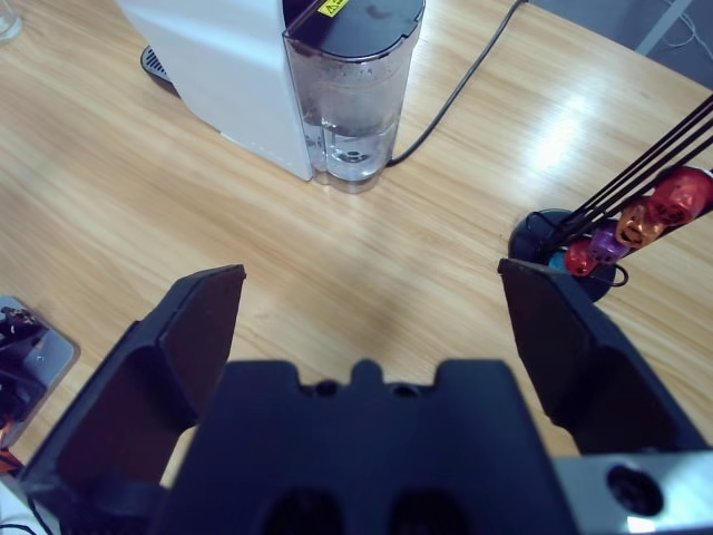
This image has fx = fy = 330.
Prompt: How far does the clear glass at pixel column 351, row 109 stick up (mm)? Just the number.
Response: 161

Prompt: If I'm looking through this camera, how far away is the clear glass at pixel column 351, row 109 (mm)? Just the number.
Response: 257

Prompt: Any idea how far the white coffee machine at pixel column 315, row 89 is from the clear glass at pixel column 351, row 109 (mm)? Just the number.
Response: 30

